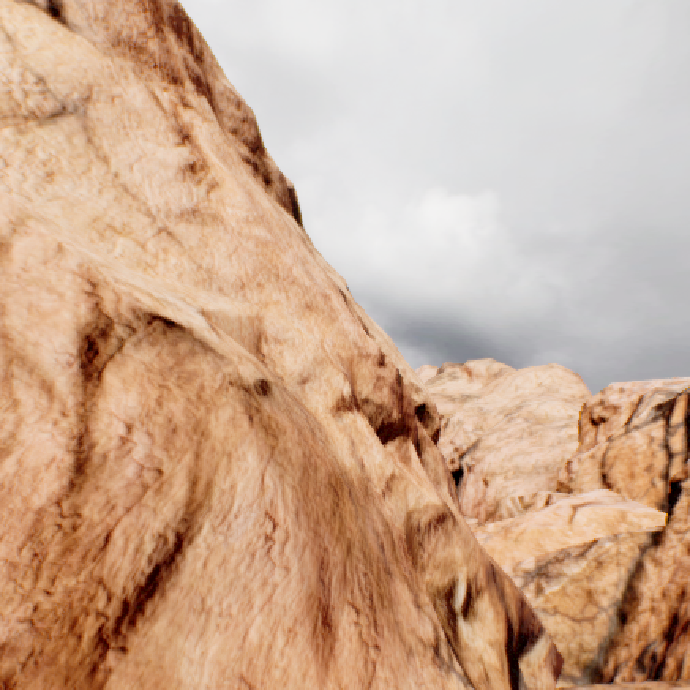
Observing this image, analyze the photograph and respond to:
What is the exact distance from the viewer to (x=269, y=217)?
7.05 meters

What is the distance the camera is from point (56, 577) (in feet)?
7.83

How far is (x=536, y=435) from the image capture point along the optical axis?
116 ft

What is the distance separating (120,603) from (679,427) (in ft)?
88.6

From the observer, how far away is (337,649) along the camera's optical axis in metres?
3.28

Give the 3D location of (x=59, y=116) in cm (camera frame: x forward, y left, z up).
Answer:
(480, 255, 201)

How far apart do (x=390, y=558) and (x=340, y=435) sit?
1.31 metres

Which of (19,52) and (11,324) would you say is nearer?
(11,324)

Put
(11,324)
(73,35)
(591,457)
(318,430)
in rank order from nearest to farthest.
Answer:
(11,324) < (318,430) < (73,35) < (591,457)

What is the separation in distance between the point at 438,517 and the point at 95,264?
4462 mm

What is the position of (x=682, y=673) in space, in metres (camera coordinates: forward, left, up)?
(10.68, -7.72, -7.52)

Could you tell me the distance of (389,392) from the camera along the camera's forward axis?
271 inches

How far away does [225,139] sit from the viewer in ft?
25.9

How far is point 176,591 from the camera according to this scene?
2.70 meters

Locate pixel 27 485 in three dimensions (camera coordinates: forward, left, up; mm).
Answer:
(2491, 1569, -707)

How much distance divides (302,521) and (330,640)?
2.70 ft

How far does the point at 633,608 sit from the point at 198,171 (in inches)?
679

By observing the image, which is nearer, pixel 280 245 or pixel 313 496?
pixel 313 496

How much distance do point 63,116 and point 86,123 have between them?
0.63ft

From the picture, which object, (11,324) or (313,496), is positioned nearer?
(11,324)

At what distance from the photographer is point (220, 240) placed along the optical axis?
18.3ft

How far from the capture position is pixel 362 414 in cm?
562

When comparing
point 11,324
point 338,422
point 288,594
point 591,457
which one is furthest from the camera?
point 591,457
